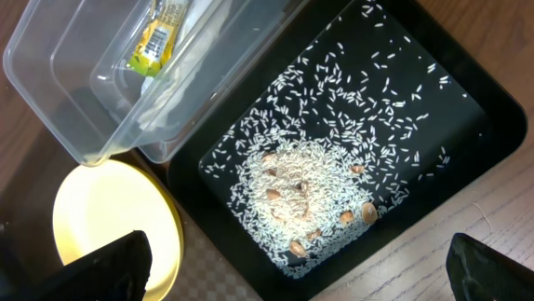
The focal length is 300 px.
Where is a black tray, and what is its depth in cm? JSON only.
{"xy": [286, 293], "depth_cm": 31.2}
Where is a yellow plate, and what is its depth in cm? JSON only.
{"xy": [113, 201], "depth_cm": 36.5}
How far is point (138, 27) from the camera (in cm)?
29.3
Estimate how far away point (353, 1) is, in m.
0.266
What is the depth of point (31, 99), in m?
0.250
